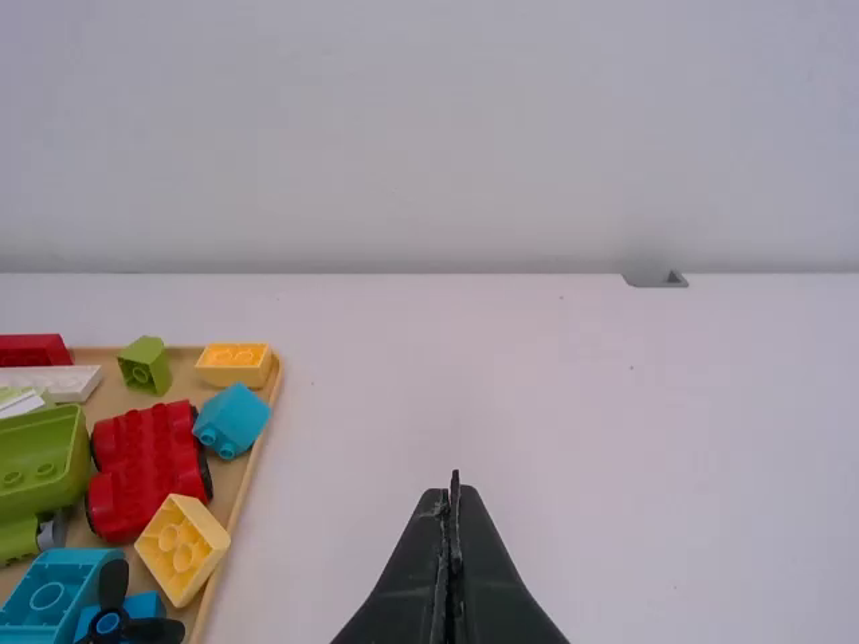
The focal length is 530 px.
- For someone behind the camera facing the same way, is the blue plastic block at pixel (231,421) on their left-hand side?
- yes
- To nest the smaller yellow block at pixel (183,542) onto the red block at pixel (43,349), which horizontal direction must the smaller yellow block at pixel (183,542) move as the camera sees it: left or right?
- left
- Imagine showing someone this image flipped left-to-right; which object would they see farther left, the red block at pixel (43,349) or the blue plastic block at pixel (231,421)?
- the blue plastic block
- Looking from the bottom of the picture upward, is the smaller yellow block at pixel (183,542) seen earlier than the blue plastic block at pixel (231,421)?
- yes
